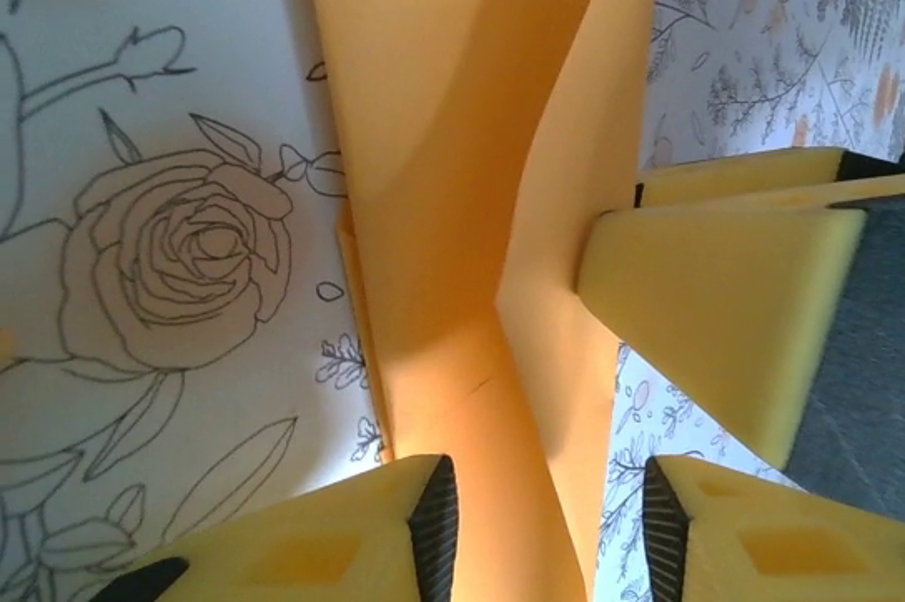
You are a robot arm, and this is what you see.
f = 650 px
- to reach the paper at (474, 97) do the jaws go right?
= Nope
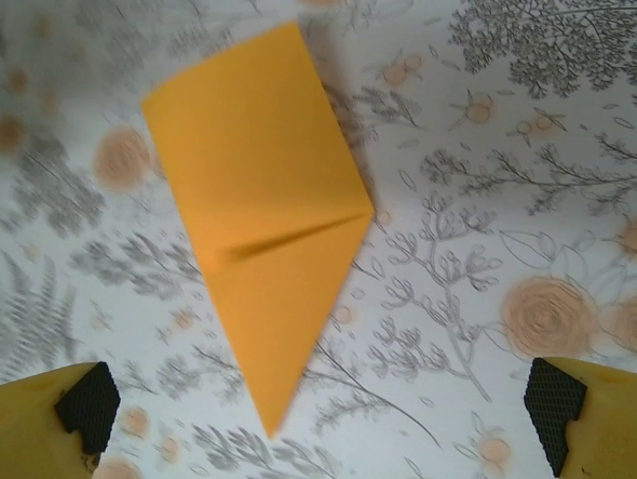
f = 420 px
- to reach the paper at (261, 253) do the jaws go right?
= Nope
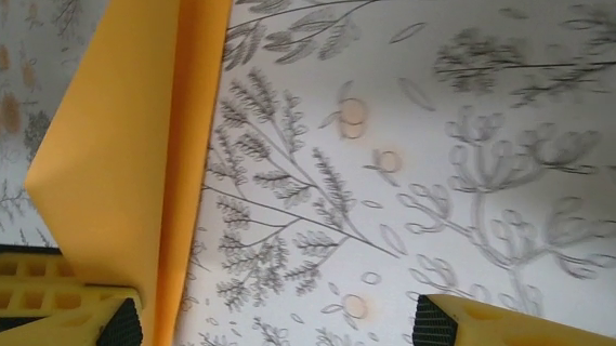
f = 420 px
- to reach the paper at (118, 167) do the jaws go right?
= Nope
